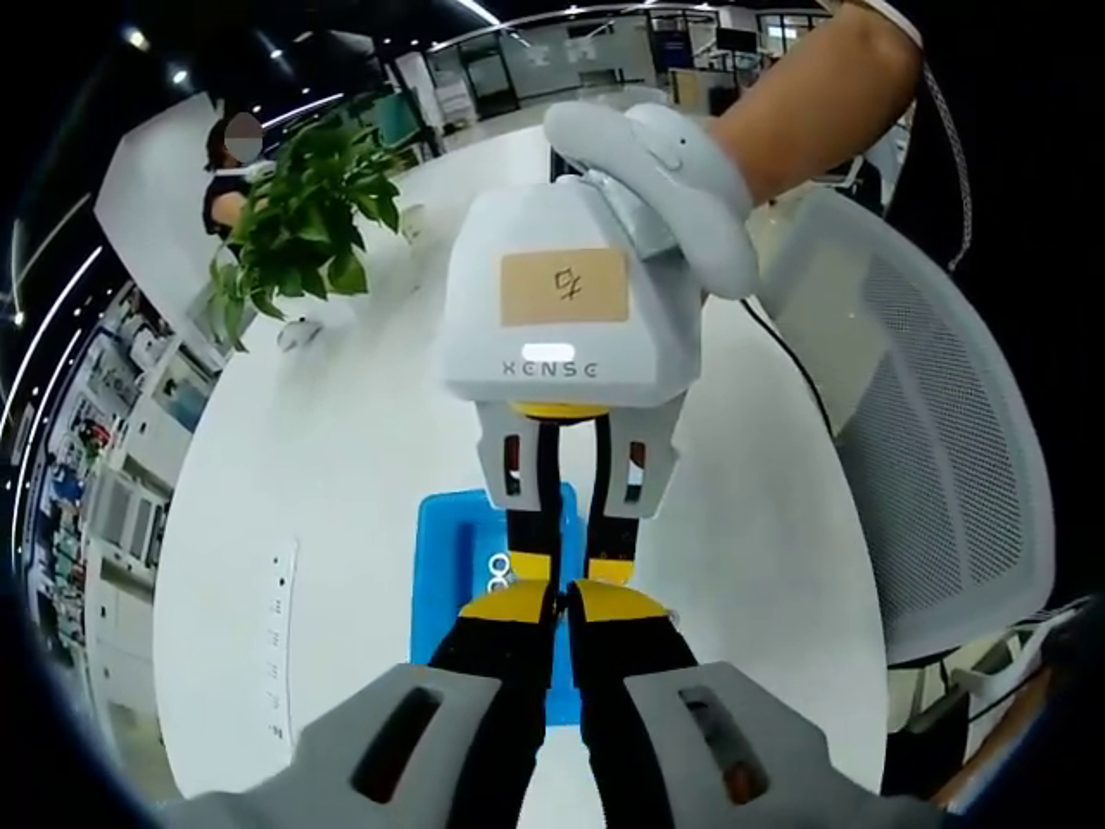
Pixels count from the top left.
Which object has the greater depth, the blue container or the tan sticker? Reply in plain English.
Measured from the camera, the farther of the blue container and the tan sticker is the blue container.

